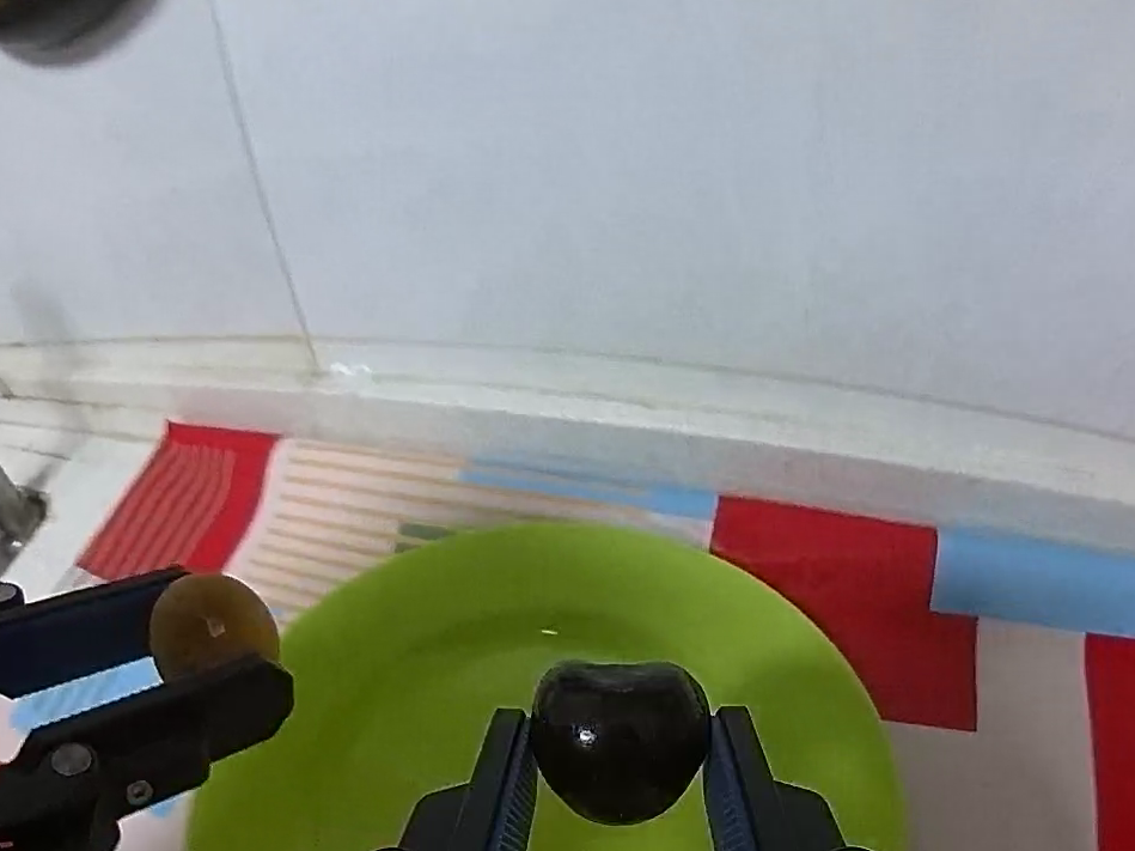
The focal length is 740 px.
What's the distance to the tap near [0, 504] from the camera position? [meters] about 0.325 m
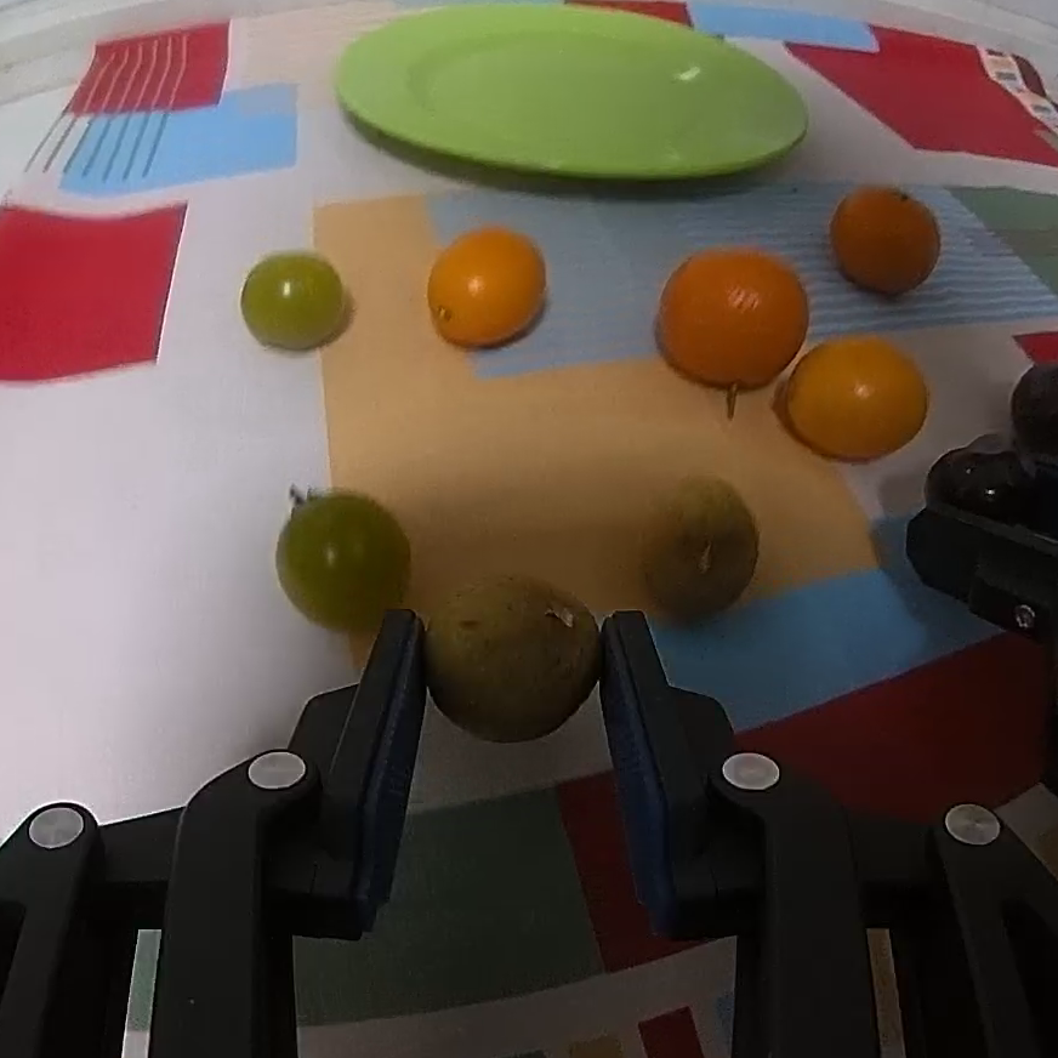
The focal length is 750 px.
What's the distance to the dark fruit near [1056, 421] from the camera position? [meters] about 0.180 m
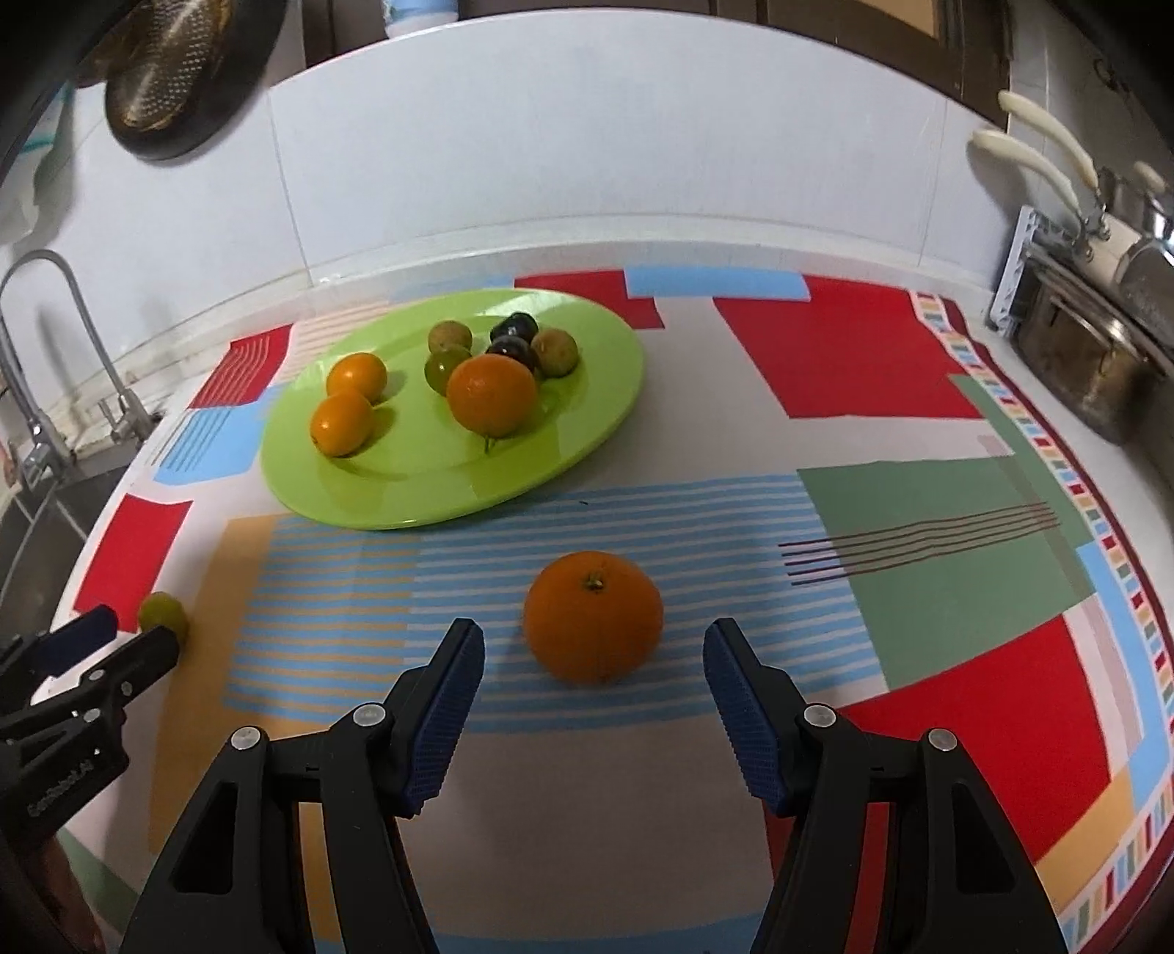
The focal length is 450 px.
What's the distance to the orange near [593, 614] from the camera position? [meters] about 0.120 m
